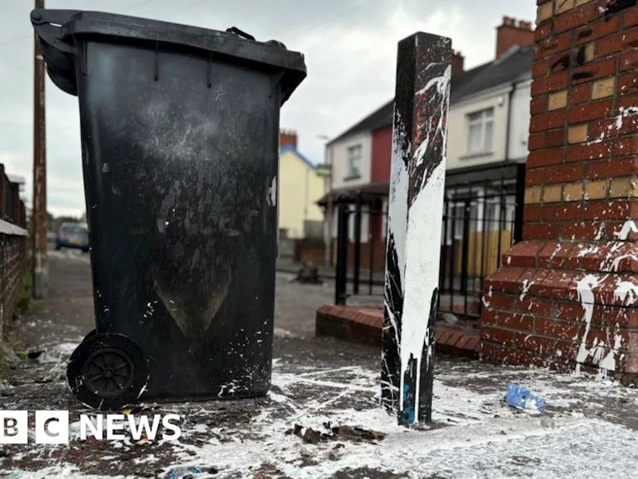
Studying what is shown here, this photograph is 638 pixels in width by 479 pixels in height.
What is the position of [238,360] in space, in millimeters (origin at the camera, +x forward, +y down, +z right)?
(2568, 517, -340)

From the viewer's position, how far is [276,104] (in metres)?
2.65

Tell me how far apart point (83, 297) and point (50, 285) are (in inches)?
97.2

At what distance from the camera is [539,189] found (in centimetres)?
329

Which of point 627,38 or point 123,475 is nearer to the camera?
point 123,475

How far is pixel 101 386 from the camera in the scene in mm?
2381

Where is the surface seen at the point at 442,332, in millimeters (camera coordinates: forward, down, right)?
(3968, 630, 836)

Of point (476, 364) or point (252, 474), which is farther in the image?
point (476, 364)

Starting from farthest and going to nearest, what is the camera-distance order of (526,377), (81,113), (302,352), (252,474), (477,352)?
1. (302,352)
2. (477,352)
3. (526,377)
4. (81,113)
5. (252,474)

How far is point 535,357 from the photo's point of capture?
3076 millimetres

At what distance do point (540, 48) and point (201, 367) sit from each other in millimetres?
2527

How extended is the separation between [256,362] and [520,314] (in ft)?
4.84

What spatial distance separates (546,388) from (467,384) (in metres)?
0.36

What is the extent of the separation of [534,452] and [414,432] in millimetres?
412

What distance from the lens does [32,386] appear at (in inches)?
112

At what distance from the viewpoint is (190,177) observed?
2463 millimetres

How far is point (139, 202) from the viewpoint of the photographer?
2412 millimetres

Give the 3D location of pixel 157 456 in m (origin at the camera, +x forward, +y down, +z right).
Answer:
(1.91, 0.68, -0.51)

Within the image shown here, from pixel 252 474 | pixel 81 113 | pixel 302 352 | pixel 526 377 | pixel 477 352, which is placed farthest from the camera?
pixel 302 352

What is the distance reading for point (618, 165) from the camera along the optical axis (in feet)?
9.19

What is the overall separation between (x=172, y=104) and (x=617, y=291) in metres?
2.12

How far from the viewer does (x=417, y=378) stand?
2199 mm
